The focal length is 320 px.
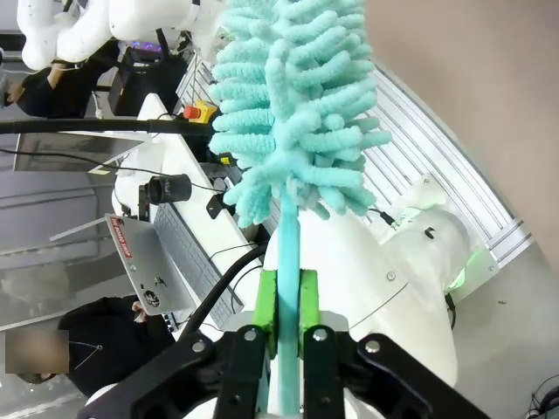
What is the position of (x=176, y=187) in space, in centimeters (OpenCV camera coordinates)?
(-29.2, -8.2, 86.7)

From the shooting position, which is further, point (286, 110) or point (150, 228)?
point (150, 228)

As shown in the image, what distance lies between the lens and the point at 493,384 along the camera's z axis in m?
1.072

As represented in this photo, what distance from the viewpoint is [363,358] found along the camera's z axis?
9.1cm

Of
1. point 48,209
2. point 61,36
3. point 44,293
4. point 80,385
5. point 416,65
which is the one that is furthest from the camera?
point 48,209

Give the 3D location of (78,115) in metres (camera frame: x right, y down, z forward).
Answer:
(-1.715, -0.855, 2.222)

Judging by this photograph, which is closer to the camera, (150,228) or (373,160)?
(373,160)

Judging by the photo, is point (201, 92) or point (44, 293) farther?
point (44, 293)

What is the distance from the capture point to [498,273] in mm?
1066

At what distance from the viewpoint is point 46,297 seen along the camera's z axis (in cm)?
201.2

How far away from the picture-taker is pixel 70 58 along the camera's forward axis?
0.665 m

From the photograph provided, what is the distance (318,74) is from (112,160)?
3.392 feet

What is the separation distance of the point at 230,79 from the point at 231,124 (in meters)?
0.019

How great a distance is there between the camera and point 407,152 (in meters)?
0.583

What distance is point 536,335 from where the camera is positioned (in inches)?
37.14

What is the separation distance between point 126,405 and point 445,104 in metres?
0.487

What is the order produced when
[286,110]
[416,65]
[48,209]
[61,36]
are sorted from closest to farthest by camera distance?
[286,110] → [416,65] → [61,36] → [48,209]

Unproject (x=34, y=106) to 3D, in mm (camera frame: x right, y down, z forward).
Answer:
(-1907, -849, 1830)

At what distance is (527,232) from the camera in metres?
0.442

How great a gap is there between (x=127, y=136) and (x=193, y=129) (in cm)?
34.7

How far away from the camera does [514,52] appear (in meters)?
0.312

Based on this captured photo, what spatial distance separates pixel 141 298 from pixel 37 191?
290.0 cm

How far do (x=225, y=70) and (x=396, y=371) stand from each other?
0.126 metres
